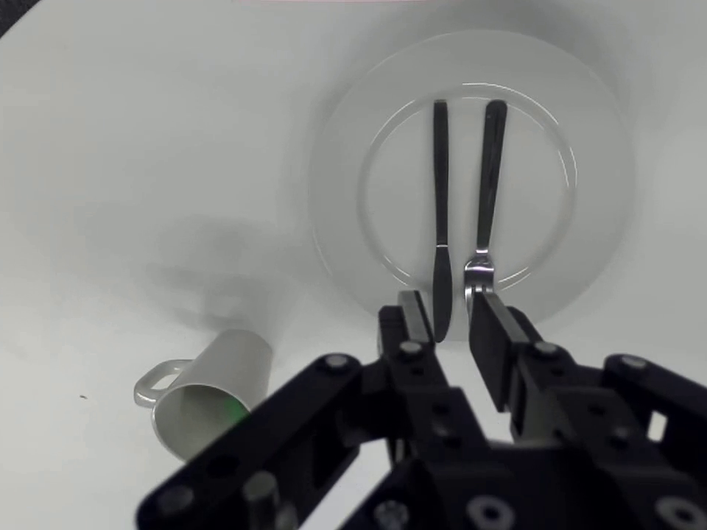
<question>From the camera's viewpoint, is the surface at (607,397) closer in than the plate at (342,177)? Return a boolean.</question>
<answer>True</answer>
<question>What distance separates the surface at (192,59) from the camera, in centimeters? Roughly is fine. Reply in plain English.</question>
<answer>The surface at (192,59) has a depth from the camera of 40 cm.</answer>
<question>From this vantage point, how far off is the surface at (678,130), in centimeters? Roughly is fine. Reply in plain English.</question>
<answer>The surface at (678,130) appears at a camera distance of 40 cm.</answer>
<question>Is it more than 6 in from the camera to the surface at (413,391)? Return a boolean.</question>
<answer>False</answer>
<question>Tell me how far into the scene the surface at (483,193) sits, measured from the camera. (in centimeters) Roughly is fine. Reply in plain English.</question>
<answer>The range from the camera to the surface at (483,193) is 41 cm.</answer>
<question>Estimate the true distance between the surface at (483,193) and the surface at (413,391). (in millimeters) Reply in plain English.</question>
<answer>The straight-line distance between the surface at (483,193) and the surface at (413,391) is 333 mm.</answer>
